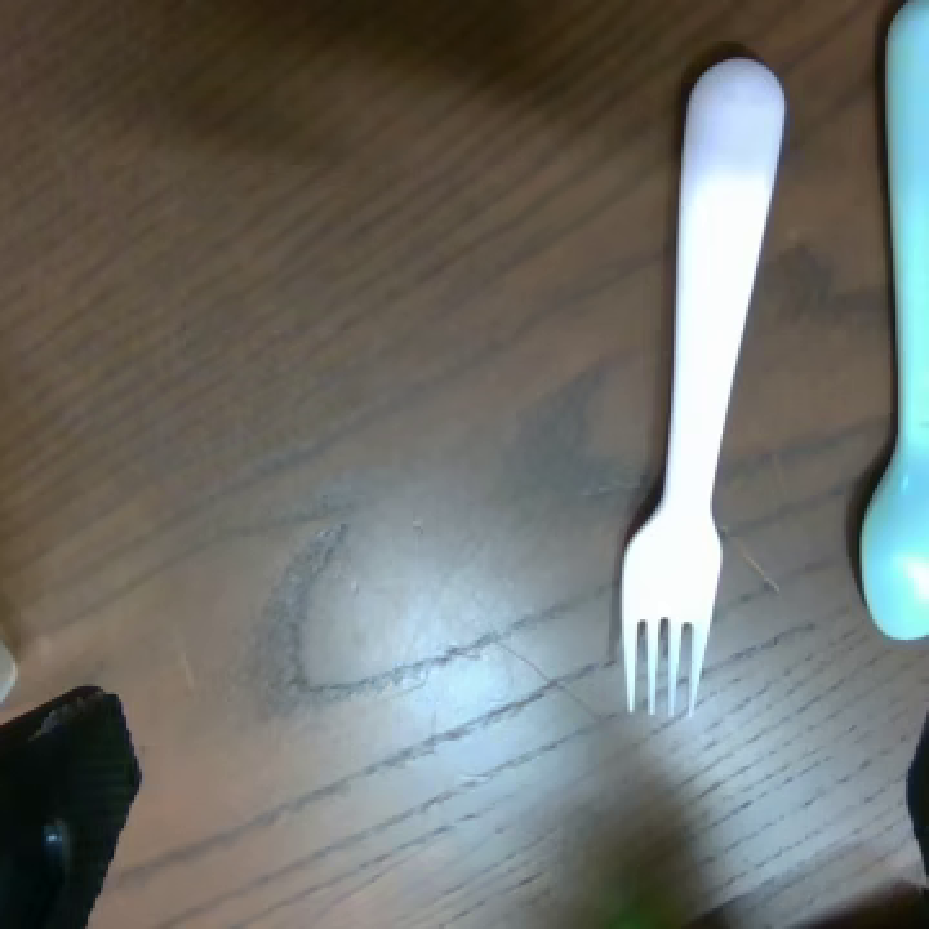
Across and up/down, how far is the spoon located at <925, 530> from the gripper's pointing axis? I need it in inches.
right: 4.1 in; down: 1.3 in

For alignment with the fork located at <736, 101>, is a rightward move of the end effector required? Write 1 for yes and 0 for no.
1

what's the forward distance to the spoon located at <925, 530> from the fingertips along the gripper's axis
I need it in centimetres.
~11.4 cm

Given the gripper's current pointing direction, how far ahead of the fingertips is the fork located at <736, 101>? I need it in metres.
~0.130 m

